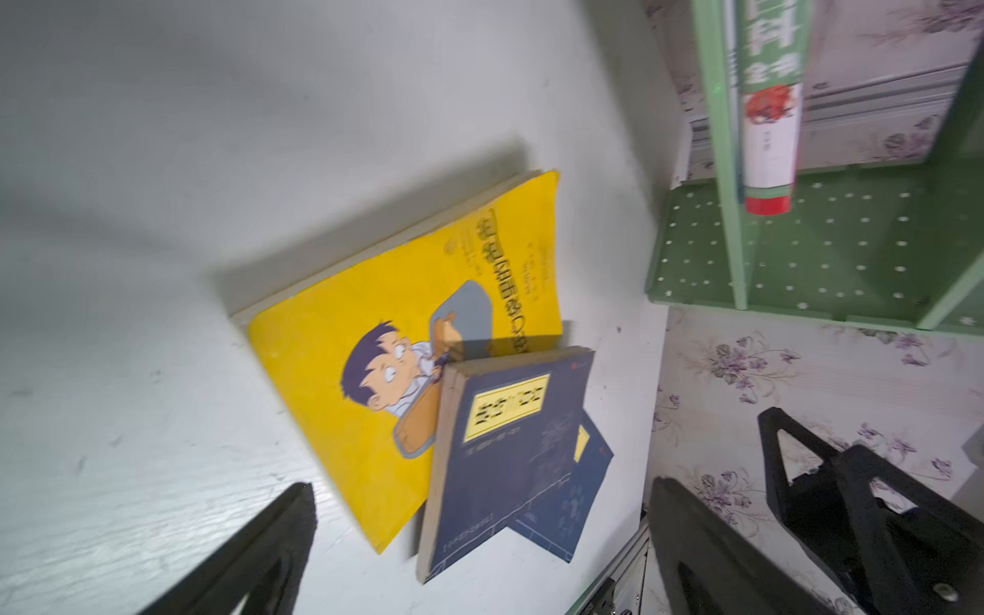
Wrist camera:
To aim the arm at the navy book at x=551, y=524, jog it 7 cm right and 26 cm down.
Ignoring sideways offset, the yellow label at x=504, y=404 is ahead of the fingertips along the approach axis by 12 cm.
The yellow label at x=504, y=404 lies to the gripper's right.
